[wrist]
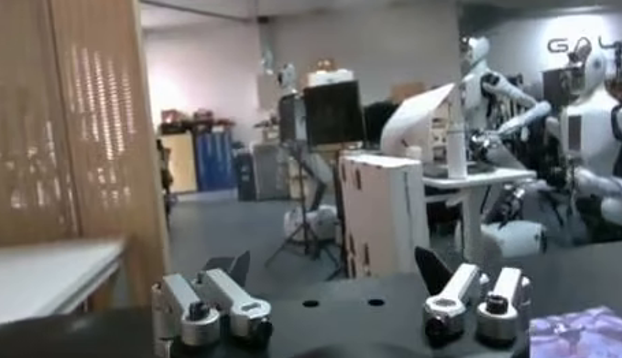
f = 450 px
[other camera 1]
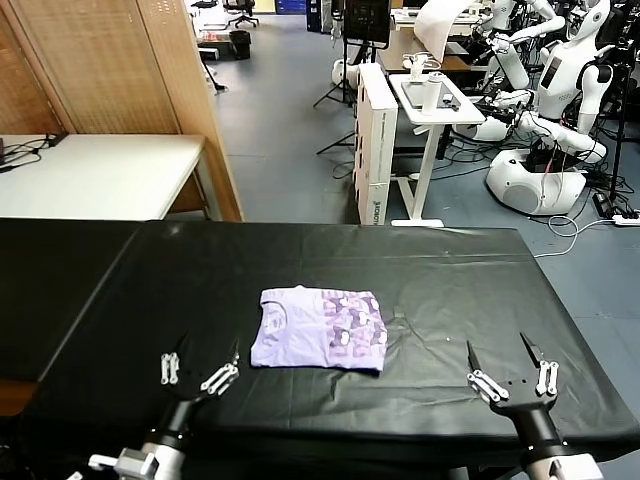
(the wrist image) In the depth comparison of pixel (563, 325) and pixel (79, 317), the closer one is pixel (563, 325).
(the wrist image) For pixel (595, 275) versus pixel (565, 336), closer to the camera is pixel (565, 336).
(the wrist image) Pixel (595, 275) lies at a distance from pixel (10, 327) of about 31.2 in.
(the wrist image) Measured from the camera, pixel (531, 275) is 24.5 in away.
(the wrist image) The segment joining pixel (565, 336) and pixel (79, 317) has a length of 23.4 in.
